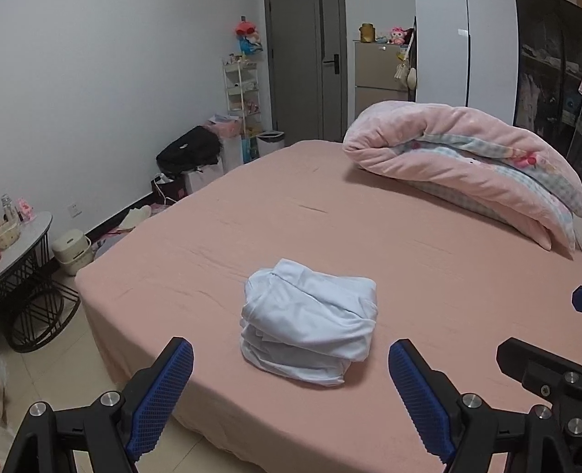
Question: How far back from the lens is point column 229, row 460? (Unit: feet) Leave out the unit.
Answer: 1.9

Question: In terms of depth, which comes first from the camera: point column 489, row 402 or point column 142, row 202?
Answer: point column 489, row 402

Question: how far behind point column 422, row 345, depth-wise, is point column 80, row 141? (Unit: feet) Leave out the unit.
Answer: 3.2

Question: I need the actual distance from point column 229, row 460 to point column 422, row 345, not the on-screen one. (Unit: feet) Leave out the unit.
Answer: 2.0

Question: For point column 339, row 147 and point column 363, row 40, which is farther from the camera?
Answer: point column 363, row 40

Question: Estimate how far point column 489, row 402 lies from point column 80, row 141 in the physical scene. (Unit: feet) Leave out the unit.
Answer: 7.3

